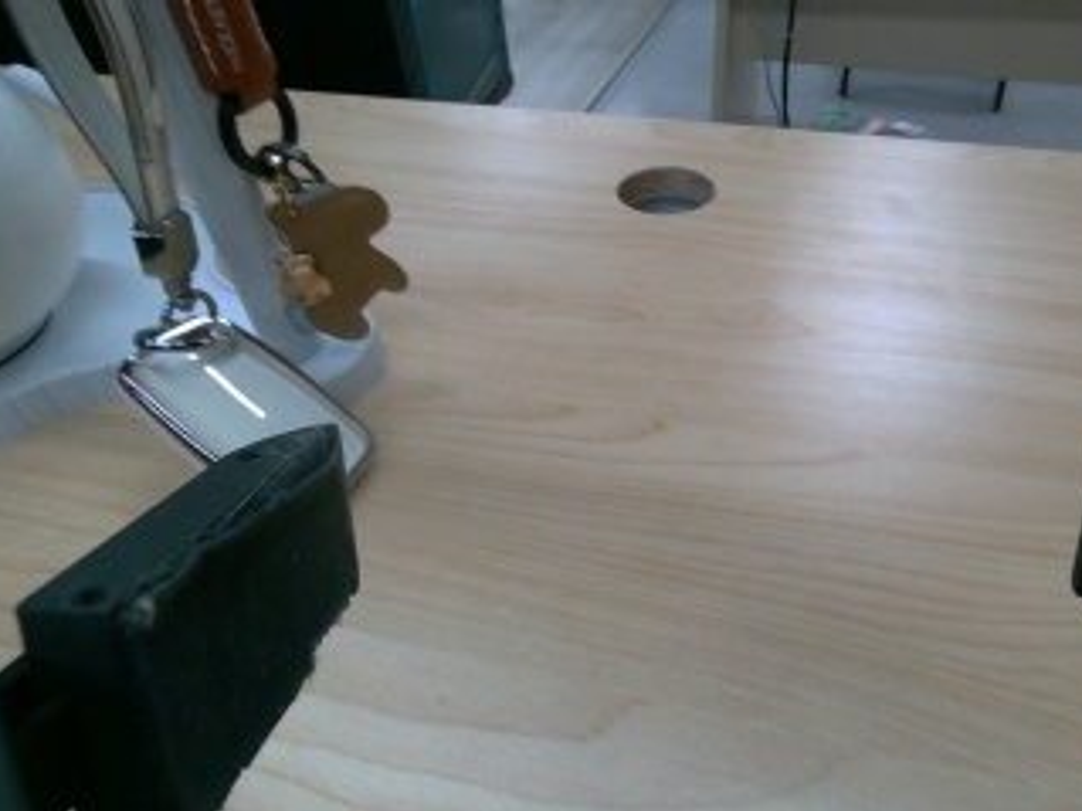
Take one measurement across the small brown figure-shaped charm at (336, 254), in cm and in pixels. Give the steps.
Actual size: about 5.3 cm
Edge pixels: (319, 185), (357, 336)
Apparent size = sqrt((357 - 319)^2 + (336 - 185)^2) = 156 px
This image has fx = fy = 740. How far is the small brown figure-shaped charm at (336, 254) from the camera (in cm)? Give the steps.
Distance from the camera = focal length * actual size / apparent size = 740 * 5.3 / 156 = 25.1 cm
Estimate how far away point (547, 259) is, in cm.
32.7
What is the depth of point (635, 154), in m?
0.399
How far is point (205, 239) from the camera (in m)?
0.318
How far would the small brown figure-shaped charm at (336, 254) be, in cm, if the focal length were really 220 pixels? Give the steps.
Distance from the camera = focal length * actual size / apparent size = 220 * 5.3 / 156 = 7.5 cm
